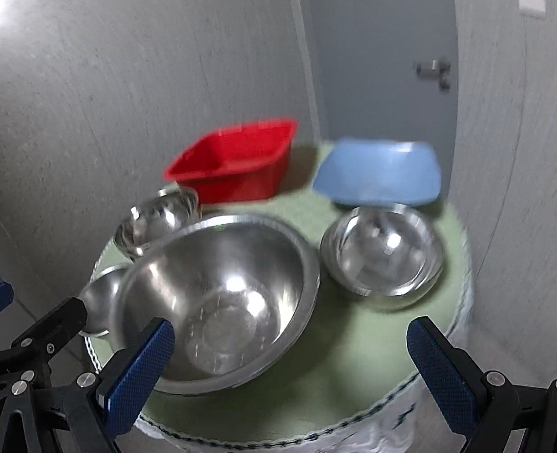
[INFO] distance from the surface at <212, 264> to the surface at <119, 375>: 9.6 inches
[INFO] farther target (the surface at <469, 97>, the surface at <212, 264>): the surface at <469, 97>
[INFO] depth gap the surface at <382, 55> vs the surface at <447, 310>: 29.4 inches
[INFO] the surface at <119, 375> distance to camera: 2.8 inches
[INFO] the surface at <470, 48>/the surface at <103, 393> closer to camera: the surface at <103, 393>
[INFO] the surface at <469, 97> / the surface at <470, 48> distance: 6.8 inches
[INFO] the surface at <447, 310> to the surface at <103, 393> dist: 11.4 inches
